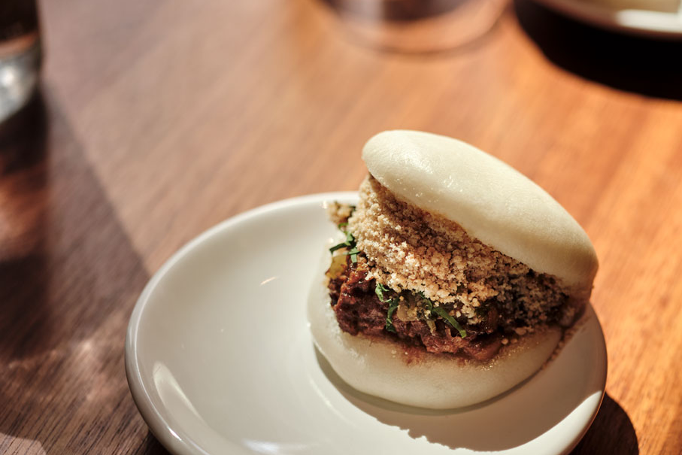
- distance camera to the white ceramic plate @ (302, 412): 52.9 cm.
- distance camera to the bao bun @ (484, 220): 50.4 cm.
- distance camera to pixel (212, 140): 68.5 cm.
